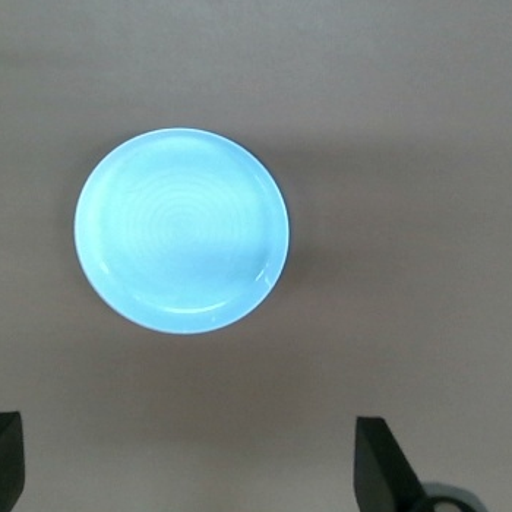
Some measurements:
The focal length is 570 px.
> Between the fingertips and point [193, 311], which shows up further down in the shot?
the fingertips
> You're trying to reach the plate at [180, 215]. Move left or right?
left
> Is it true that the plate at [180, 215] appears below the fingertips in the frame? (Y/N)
N
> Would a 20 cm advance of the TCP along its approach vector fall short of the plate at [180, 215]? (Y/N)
Y
